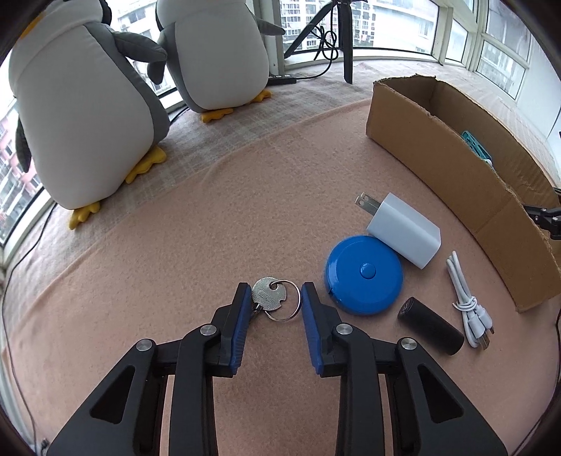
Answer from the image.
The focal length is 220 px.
> So how far away from us is the black cylinder @ <431, 330> in this picture?
a) 204 millimetres b) 93 millimetres
b)
> How far is the round blue tape measure @ <365, 277> from me, looking through this camera?
a) 113 millimetres b) 77 millimetres c) 53 millimetres
a)
> If I'm looking through this camera, how far away is the spot at <324, 397>?
a) 92 millimetres b) 32 millimetres c) 19 millimetres d) 54 millimetres
a)
> If I drew a straight line from the black cylinder @ <431, 330> to the spot at <406, 270>, how long would it be?
a) 14 millimetres b) 25 millimetres c) 45 millimetres d) 80 millimetres
c)
> I want to know how far the spot at <164, 171> is from the camera.
a) 416 millimetres b) 195 millimetres
b)
> Taking the spot at <406, 270> as the reference, how far behind it is the spot at <196, 152> in depth?
a) 167 millimetres b) 352 millimetres c) 79 millimetres
c)
